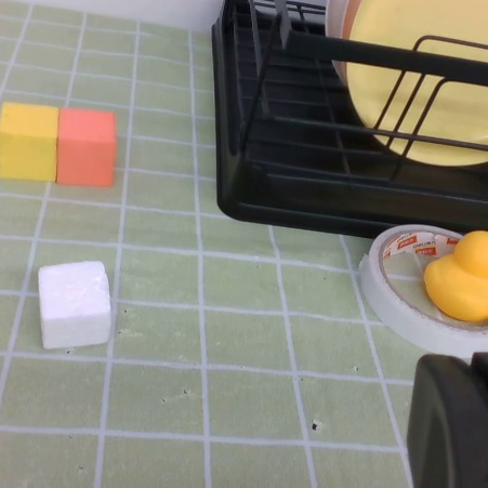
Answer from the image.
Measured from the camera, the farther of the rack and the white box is the rack.
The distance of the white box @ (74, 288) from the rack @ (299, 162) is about 7in.
